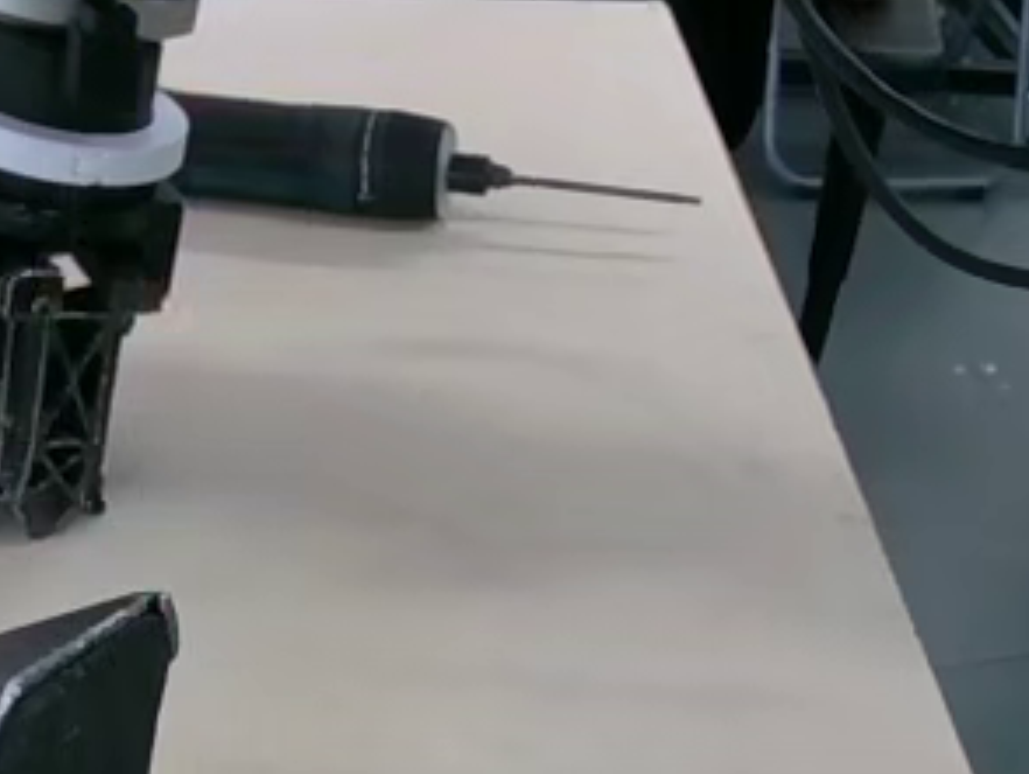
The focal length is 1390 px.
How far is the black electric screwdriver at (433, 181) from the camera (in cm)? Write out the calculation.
Real size ≈ 3.7 cm
Edges: (429, 222), (440, 121)
Size in the image = √((440 - 429)² + (222 - 121)²) = 102 px
Distance from the camera = focal length × real size / size in the image = 1390 × 3.7 / 102 = 50.4 cm
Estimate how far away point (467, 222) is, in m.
0.522
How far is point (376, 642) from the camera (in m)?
0.362
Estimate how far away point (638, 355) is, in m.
0.465
